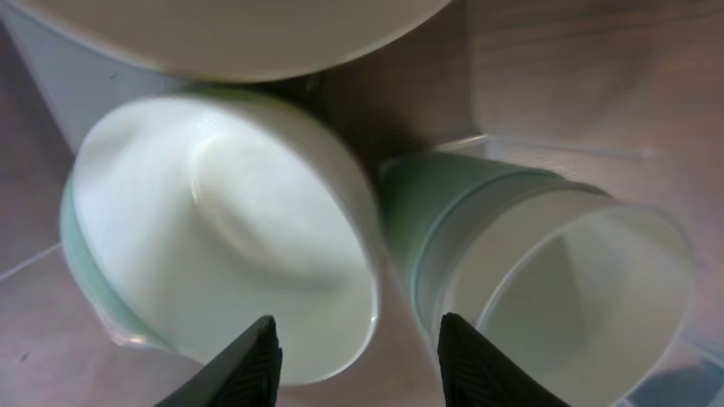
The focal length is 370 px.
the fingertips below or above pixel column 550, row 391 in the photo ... Above.
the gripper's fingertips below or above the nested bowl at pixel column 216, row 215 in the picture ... Below.
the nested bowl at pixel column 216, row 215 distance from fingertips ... 113 millimeters.
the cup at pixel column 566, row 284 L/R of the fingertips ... Right.
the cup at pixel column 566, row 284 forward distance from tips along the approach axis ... 33 millimeters.
